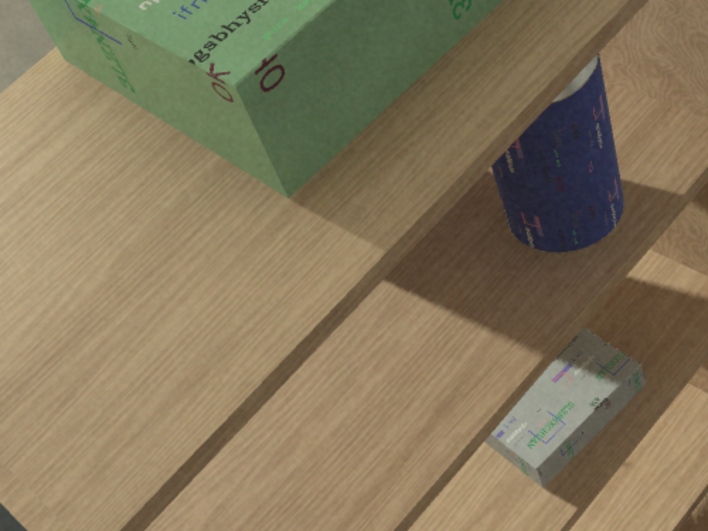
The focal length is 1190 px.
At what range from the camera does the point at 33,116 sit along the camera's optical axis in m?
0.62

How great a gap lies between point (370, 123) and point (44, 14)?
0.19 metres

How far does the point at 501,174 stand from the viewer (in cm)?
63.6

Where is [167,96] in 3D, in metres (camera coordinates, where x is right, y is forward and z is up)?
(-0.087, 0.551, 0.078)

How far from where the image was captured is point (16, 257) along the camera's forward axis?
21.79 inches

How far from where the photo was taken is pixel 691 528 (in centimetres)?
105.6

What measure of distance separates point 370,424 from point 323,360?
5.3cm

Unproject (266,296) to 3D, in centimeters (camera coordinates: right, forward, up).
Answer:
(-3.6, 49.6, -1.3)

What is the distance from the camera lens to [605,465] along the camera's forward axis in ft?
2.50

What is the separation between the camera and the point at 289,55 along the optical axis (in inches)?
19.22

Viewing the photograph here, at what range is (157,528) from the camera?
2.069ft

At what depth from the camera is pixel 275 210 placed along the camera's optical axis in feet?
1.72
